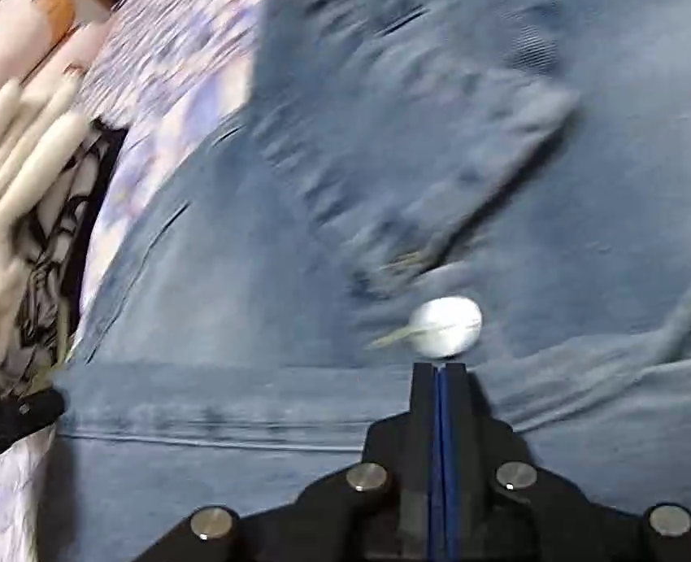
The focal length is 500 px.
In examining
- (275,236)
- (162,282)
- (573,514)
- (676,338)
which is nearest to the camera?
(573,514)

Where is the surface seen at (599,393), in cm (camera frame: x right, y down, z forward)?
(5.0, 2.4, 8.9)

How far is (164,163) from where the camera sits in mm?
284

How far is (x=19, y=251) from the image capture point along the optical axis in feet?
1.030

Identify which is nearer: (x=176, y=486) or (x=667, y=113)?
(x=667, y=113)

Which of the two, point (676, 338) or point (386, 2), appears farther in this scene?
point (386, 2)

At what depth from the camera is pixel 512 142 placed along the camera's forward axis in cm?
12.1

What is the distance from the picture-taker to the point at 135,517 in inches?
6.37

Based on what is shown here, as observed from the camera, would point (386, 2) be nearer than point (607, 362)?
No

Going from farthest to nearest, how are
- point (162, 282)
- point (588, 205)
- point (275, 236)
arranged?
1. point (162, 282)
2. point (275, 236)
3. point (588, 205)

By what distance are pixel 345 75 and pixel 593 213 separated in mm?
107

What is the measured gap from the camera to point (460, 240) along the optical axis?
13.1 cm

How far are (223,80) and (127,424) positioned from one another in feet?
0.666

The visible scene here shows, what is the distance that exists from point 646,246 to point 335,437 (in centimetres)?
8.9

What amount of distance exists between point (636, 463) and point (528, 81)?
0.102 metres

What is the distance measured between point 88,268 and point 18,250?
0.060 m

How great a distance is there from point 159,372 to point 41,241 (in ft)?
0.778

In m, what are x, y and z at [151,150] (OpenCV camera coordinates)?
(-0.136, -0.085, 0.318)

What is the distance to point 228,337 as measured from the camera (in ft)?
0.600

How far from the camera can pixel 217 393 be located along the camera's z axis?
0.154 m

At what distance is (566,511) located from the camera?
64 millimetres

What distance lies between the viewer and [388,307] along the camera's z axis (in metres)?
0.141

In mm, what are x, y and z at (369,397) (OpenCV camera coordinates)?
(6, 30, 125)
